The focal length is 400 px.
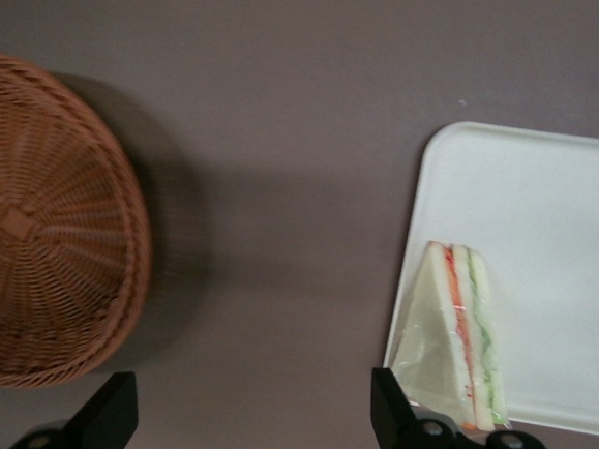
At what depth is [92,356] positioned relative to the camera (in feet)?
1.179

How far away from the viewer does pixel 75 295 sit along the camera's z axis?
1.283 ft

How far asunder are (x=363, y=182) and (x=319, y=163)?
43 mm

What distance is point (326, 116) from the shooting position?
349 millimetres

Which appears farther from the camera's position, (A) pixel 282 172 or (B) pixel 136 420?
(A) pixel 282 172

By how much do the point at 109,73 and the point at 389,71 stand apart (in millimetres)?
246

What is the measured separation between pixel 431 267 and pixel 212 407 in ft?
0.872

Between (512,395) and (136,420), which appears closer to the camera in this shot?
(136,420)

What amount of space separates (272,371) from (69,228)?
238mm

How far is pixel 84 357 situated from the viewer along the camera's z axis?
0.357 m

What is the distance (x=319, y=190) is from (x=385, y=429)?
0.259 m

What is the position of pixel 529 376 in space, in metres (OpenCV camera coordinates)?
(0.218, 0.144, 0.367)

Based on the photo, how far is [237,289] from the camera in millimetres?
388

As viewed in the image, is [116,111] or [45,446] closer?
[45,446]

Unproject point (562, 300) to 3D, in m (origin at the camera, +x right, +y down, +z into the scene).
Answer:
(0.238, 0.069, 0.351)

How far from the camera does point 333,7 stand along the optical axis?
33.3 centimetres

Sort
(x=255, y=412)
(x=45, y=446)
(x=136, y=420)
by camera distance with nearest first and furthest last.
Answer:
(x=45, y=446) → (x=136, y=420) → (x=255, y=412)

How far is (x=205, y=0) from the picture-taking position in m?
0.344

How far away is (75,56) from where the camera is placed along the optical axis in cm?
36.5

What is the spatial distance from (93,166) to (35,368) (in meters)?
0.195

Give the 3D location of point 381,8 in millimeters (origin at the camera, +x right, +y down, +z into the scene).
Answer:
(67, -176, 329)

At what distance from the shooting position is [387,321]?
14.84 inches

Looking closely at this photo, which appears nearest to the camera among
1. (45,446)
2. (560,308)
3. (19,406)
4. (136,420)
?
(45,446)
